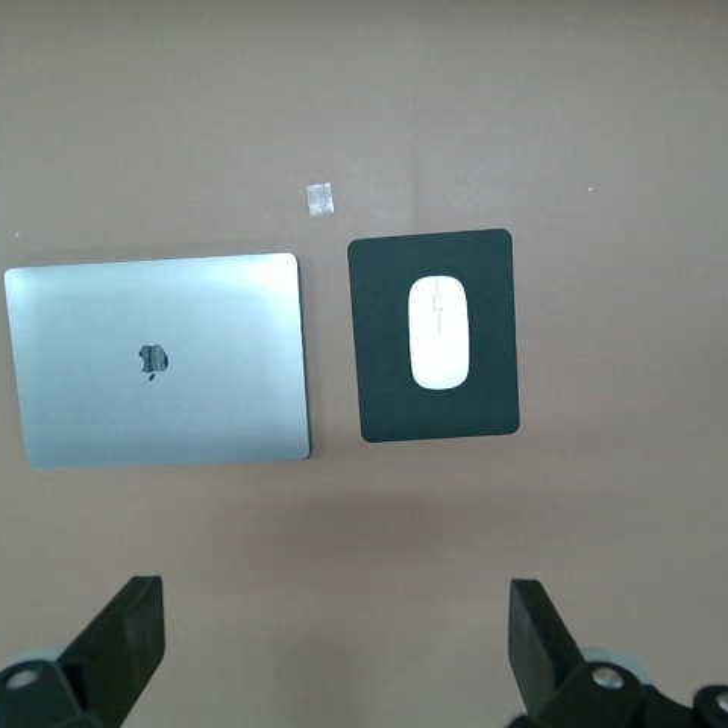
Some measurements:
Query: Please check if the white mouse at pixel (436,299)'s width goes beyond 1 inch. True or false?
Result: True.
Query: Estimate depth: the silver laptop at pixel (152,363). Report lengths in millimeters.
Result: About 601 millimeters.
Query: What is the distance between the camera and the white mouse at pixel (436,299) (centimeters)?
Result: I'd estimate 58.9 centimeters.
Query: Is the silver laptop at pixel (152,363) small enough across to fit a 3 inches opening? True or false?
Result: False.
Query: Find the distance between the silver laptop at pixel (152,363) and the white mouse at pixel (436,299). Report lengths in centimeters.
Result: Best guess: 29.6 centimeters.
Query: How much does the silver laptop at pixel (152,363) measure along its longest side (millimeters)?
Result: It comes to about 302 millimeters.
